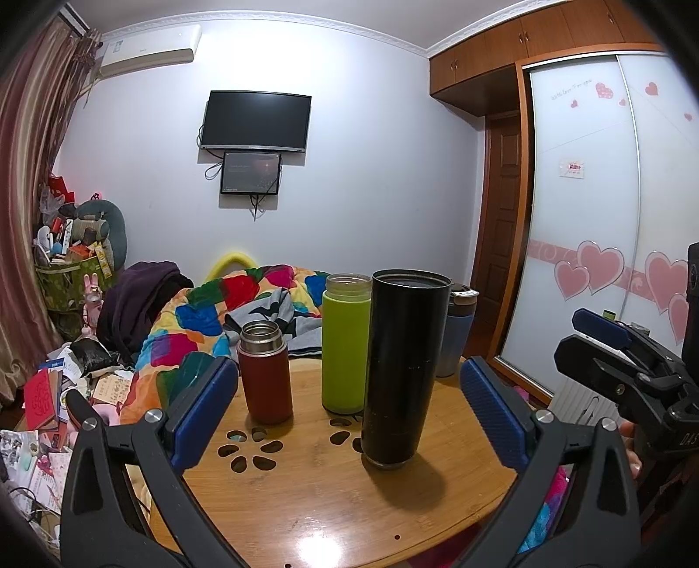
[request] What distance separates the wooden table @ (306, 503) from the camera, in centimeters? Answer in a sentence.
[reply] The estimated depth of the wooden table @ (306, 503) from the camera is 19.0 centimeters.
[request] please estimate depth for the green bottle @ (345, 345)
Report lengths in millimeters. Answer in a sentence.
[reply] From the lens, the green bottle @ (345, 345) is about 304 millimeters away.
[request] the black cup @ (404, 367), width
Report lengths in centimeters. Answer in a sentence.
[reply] The width across the black cup @ (404, 367) works out to 5.7 centimeters.
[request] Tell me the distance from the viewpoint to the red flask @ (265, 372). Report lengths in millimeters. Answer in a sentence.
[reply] The red flask @ (265, 372) appears at a camera distance of 275 millimeters.
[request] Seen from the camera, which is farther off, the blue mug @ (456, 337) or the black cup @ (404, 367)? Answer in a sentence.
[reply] Looking at the blue mug @ (456, 337) and the black cup @ (404, 367), the one further back is the blue mug.
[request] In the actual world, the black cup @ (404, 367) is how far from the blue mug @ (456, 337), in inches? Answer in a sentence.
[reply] The straight-line distance between the black cup @ (404, 367) and the blue mug @ (456, 337) is 9.2 inches.
